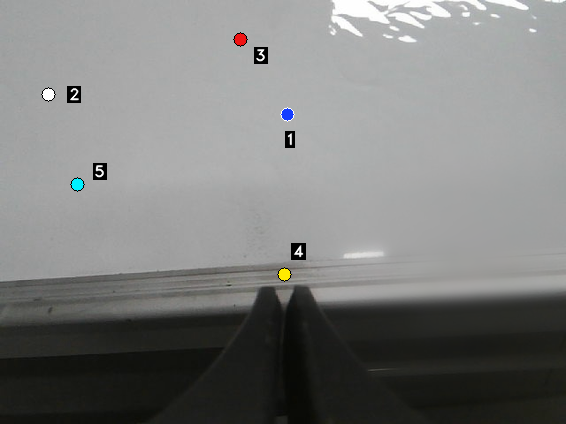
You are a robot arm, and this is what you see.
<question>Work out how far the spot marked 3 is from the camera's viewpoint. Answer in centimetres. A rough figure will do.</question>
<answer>Estimated at 20 centimetres.</answer>
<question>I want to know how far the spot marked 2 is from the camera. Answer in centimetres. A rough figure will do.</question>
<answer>It's 21 centimetres away.</answer>
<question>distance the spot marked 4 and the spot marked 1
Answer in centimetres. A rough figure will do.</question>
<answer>It's about 7 centimetres.</answer>
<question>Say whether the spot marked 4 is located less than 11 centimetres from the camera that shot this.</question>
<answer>nope</answer>
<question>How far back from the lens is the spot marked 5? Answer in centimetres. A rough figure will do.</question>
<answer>Its depth is about 20 centimetres.</answer>
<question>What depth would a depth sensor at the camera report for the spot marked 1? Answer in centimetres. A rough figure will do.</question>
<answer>I'd say 20 centimetres.</answer>
